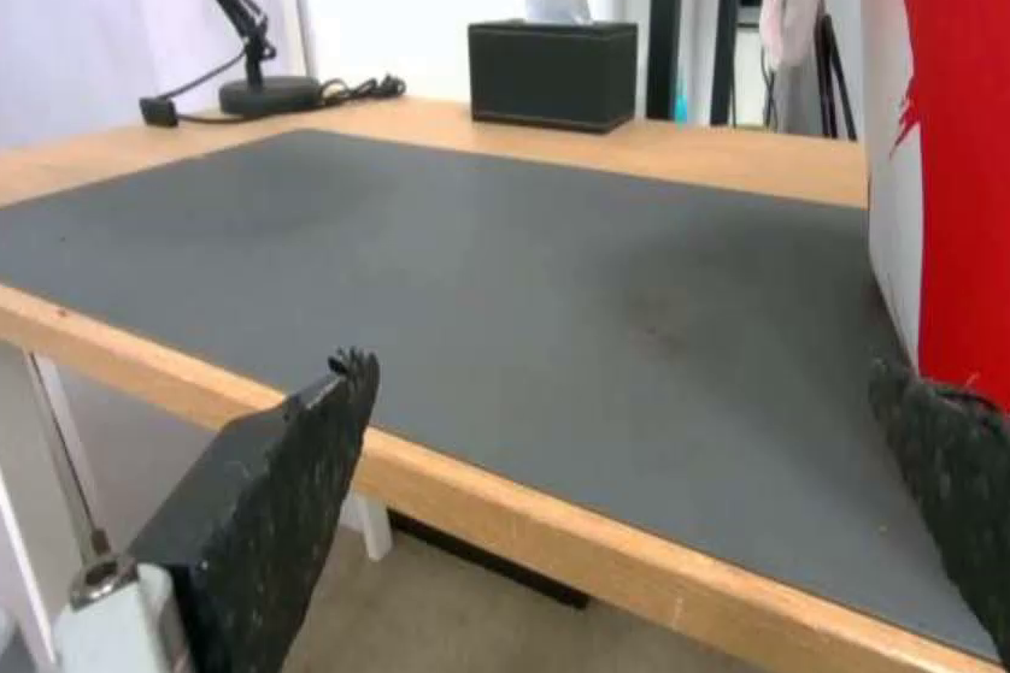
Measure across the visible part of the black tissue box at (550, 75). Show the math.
Real span ~ 22.5 cm
Opposite edges: (470, 74), (635, 78)
Span in the image = sqrt((635 - 470)**2 + (78 - 74)**2) = 165 px
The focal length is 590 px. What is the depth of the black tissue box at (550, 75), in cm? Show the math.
Distance = focal length * real span / span in the image = 590 * 22.5 / 165 = 80.5 cm
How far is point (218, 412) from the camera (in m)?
0.319
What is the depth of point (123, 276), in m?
0.414
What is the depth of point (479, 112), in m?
0.817
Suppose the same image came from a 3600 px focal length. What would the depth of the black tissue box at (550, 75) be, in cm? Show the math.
Distance = focal length * real span / span in the image = 3600 * 22.5 / 165 = 490.9 cm
